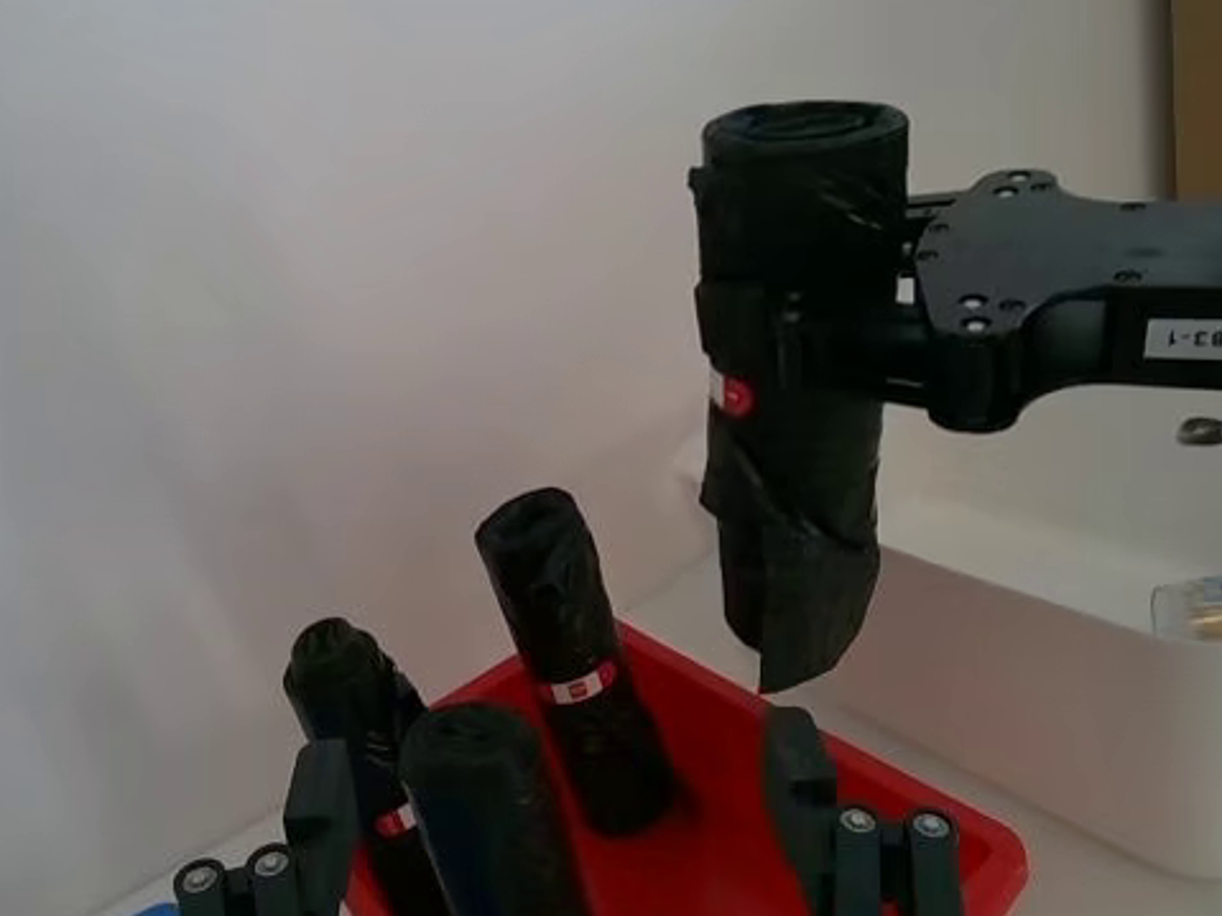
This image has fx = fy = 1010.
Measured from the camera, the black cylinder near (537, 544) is 0.393 meters away.
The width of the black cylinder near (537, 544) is 0.040 meters.
